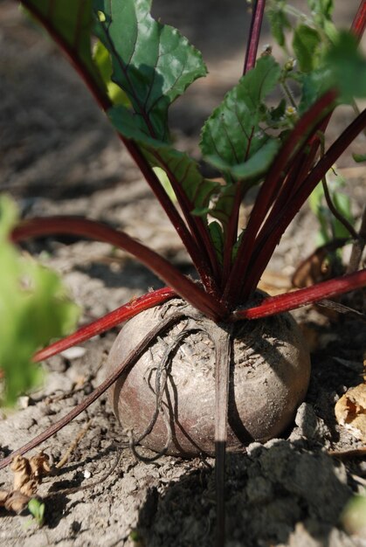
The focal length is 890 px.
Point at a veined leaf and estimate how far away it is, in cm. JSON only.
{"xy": [240, 119], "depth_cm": 35.6}
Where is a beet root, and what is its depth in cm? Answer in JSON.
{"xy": [191, 381], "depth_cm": 37.9}
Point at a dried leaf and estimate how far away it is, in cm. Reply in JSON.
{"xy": [29, 473], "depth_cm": 39.0}
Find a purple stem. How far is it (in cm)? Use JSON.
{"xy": [129, 246], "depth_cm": 33.1}
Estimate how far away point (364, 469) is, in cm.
37.5
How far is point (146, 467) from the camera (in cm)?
39.3
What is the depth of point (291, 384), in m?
0.386
